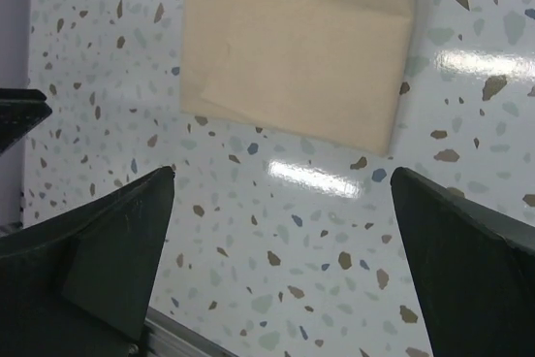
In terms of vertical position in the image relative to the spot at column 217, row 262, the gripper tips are further up.
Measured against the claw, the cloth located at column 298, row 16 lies right.
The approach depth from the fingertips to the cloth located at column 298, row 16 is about 24 cm.
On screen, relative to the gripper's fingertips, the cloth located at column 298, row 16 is higher.
